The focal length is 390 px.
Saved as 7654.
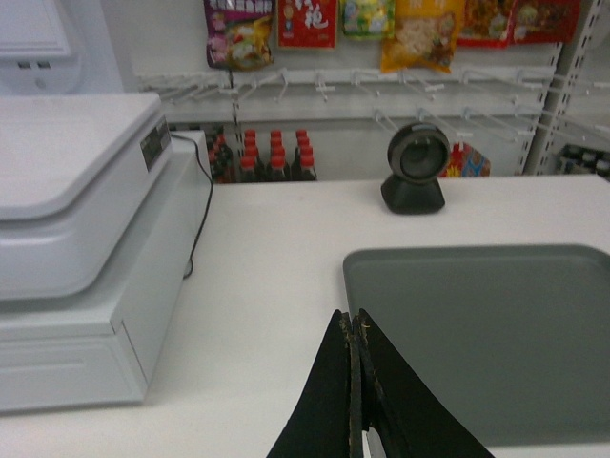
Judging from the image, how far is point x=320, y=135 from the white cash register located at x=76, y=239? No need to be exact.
approximately 90 cm
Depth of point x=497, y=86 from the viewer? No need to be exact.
approximately 106 cm
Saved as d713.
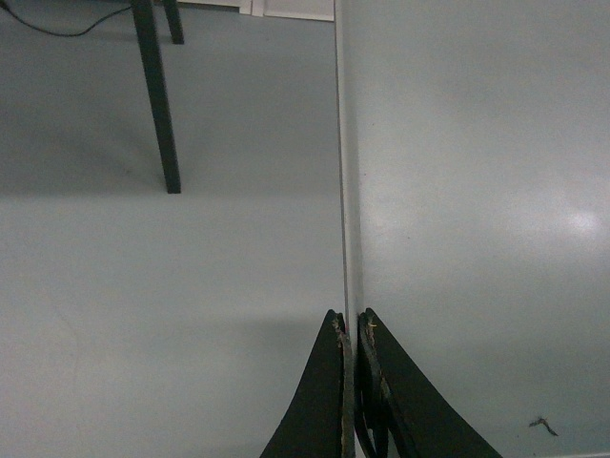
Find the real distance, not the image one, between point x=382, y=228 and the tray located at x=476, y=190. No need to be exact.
approximately 3 cm
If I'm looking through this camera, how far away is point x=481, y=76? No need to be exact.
approximately 13 cm
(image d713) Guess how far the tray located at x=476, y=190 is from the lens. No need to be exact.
approximately 12 cm
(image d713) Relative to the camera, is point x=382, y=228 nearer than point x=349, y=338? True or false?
false
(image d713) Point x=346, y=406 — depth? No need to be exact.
approximately 8 cm
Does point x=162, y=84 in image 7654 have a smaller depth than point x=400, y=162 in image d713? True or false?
false
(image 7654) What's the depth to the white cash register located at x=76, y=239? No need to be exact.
approximately 25 cm
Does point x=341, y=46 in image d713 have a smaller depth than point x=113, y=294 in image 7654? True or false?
true
